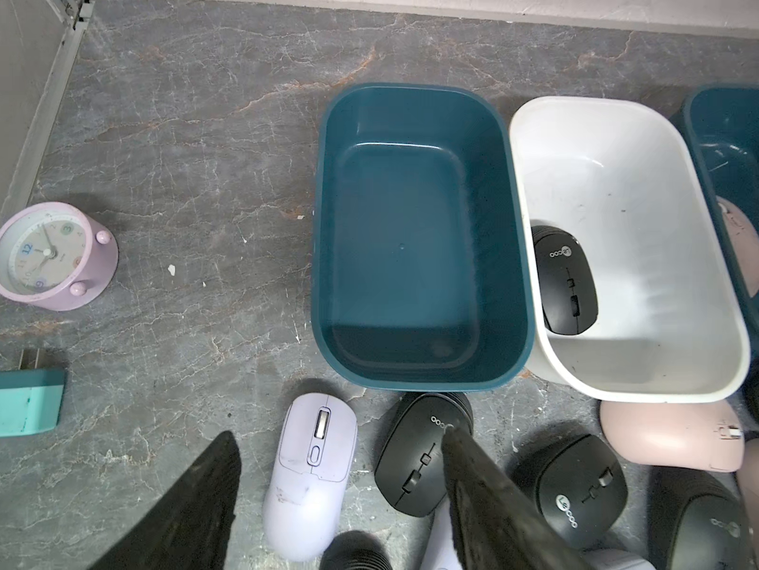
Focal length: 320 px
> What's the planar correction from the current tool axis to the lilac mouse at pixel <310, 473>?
Left 2.2 cm, down 13.4 cm.
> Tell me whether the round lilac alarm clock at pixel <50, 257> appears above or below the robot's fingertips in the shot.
Above.
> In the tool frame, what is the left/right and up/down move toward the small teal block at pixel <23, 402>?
Left 24.2 cm, down 10.3 cm.
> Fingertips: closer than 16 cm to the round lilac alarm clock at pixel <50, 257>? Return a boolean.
False
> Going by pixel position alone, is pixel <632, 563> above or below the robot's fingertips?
Below.
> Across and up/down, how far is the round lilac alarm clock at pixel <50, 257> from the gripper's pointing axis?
Left 25.2 cm, down 2.5 cm.
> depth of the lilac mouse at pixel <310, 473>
22.7 cm.
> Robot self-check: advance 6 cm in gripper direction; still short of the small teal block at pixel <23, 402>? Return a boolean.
True
